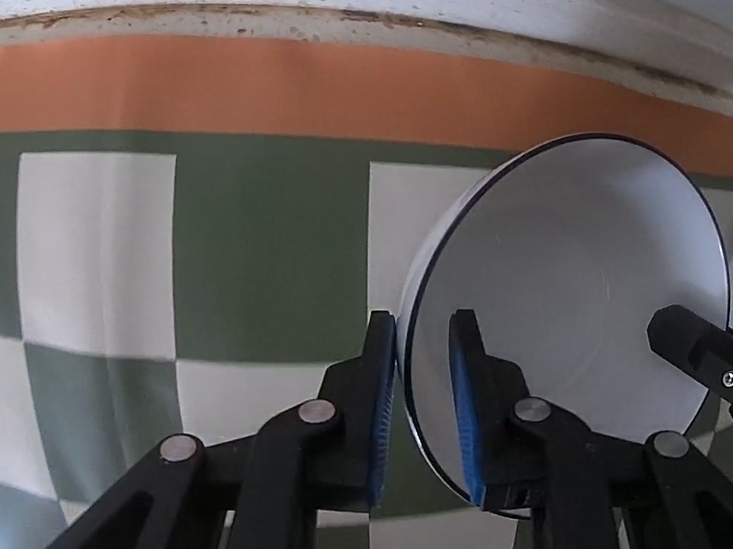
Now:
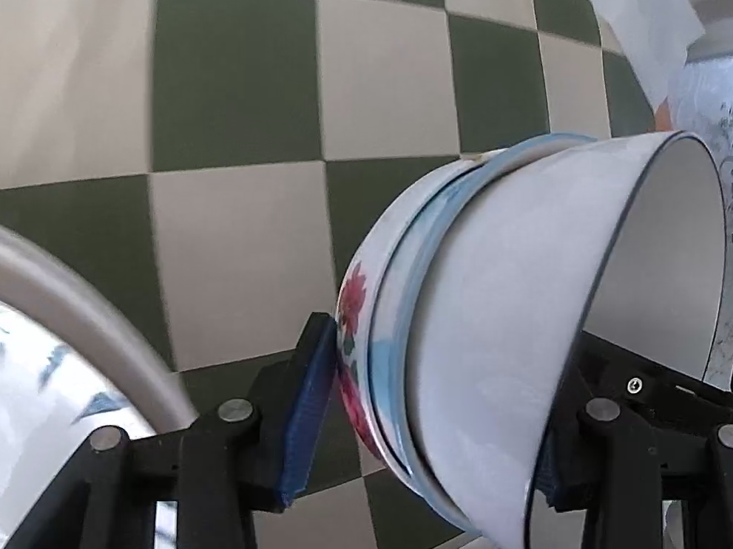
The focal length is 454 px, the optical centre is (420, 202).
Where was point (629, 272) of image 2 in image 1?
out of view
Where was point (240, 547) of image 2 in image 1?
on the gripper
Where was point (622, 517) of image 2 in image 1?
on the gripper
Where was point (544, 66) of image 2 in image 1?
hidden
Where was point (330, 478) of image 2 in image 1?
out of view
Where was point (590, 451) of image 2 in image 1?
on the gripper
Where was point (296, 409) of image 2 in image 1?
on the gripper
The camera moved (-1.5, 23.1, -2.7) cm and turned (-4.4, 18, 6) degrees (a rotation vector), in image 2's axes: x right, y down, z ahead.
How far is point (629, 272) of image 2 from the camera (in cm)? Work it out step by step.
In image 1: out of view, so can't triangulate
Depth by eye ≈ 14.0 cm
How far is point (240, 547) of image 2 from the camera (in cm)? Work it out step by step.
In image 1: it moves with the camera, so can't triangulate
Depth by eye ≈ 4.5 cm
